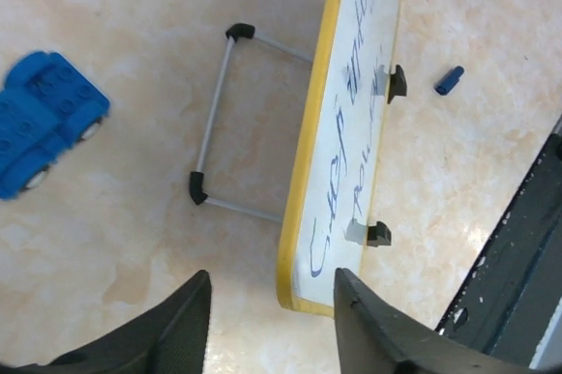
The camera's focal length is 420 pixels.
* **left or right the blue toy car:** Left
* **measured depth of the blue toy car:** 246mm
